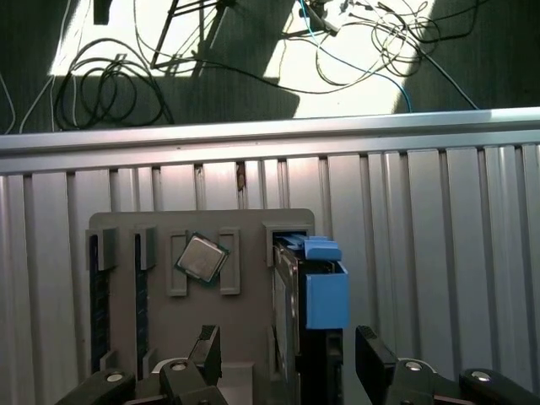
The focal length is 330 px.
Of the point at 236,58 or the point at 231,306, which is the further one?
the point at 236,58

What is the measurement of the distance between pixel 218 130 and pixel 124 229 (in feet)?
0.416

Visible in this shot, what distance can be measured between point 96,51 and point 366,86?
96.4 cm

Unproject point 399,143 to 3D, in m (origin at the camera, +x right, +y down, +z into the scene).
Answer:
(0.128, -0.063, 0.327)

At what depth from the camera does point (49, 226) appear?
12.20 inches

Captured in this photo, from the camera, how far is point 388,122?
326 millimetres

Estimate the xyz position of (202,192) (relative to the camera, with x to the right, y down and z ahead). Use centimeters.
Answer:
(-6.4, -1.4, 32.0)

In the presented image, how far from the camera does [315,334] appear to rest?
16.2cm

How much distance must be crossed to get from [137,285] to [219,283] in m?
0.071

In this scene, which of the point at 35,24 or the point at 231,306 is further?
the point at 35,24

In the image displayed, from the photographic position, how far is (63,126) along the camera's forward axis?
3.741 feet

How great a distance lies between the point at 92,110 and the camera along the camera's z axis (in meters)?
1.145

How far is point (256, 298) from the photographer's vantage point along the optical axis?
1.007 feet

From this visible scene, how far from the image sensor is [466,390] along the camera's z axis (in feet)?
0.313

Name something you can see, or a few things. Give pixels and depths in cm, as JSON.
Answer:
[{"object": "ribbed metal table", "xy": [422, 254], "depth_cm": 32.7}, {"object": "gray tray", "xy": [254, 221], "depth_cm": 31.0}, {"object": "processor chip", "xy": [201, 257], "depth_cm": 29.5}]

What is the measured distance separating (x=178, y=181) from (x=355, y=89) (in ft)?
3.453

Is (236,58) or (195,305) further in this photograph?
(236,58)

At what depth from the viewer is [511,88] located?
1.224 metres
